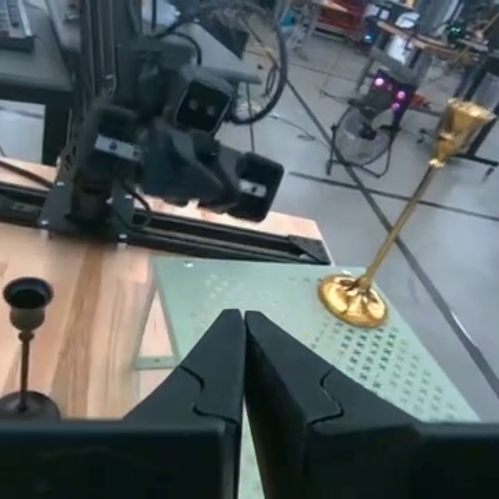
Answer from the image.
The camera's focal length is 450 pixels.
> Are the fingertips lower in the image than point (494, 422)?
No.
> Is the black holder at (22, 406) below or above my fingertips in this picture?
Below.
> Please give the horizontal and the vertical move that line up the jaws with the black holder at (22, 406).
16.3 cm left, 20.1 cm down.
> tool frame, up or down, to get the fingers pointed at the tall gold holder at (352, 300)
Down.
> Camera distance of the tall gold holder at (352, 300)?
Approx. 40.8 cm.
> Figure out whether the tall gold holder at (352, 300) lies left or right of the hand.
Right.
